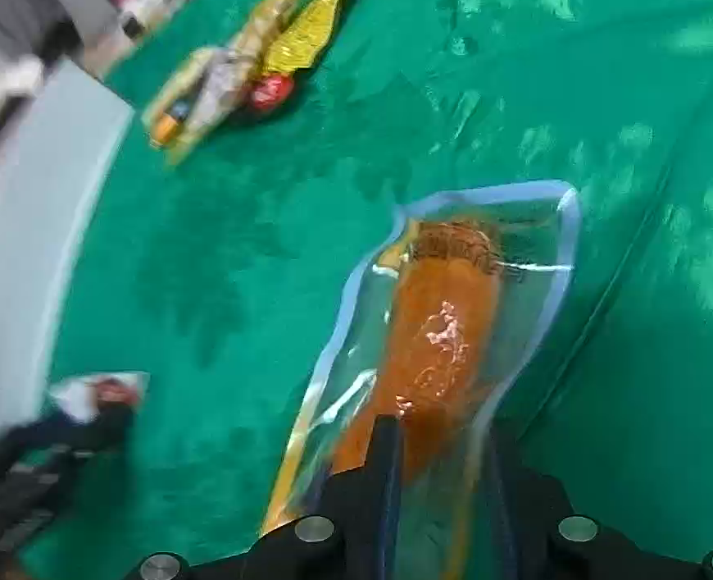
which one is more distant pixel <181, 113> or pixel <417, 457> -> Pixel <181, 113>.
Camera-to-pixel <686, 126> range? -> 12.9 centimeters.
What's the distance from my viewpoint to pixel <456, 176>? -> 17.7 centimeters.
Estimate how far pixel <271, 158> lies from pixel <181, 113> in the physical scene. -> 11.3 centimeters.
